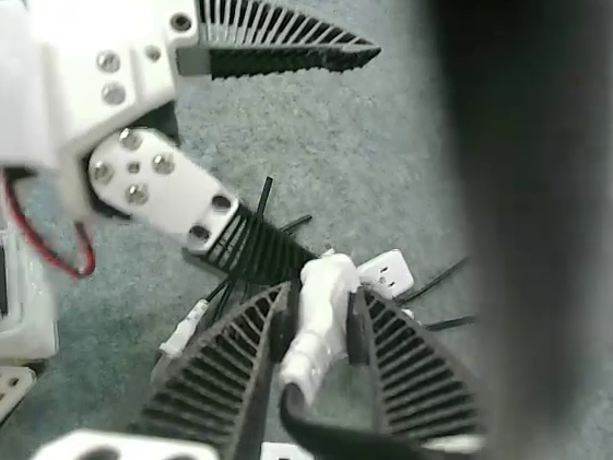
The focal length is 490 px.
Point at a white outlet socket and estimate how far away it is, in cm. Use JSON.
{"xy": [385, 271], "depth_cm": 34.9}
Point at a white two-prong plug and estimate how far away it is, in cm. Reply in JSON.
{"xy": [315, 320], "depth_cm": 11.8}
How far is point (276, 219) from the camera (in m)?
0.365
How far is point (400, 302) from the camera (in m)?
0.364
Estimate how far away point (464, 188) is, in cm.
42.9
